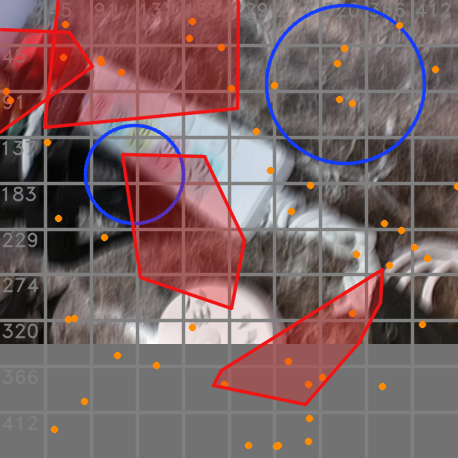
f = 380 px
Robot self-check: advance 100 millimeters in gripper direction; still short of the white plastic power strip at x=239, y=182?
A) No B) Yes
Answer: B)
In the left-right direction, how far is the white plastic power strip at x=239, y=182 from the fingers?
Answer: Right by 16 millimeters
